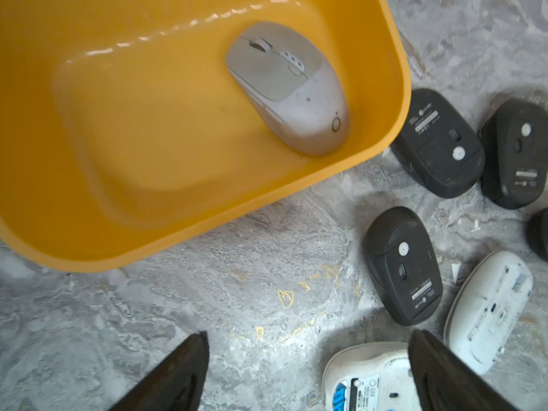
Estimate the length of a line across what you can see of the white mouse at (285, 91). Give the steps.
True span ~ 6.0 cm
Edges: (258, 111), (328, 62)
Apparent span = sqrt((328 - 258)**2 + (111 - 62)**2) = 85 px
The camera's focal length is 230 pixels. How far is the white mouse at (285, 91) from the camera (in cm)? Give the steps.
Distance = focal length * true span / apparent span = 230 * 6.0 / 85 = 16.2 cm
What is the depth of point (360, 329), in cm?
21.1
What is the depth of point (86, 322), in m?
0.171
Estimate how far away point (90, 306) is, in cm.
17.2
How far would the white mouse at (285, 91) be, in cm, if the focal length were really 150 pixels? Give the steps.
Distance = focal length * true span / apparent span = 150 * 6.0 / 85 = 10.6 cm
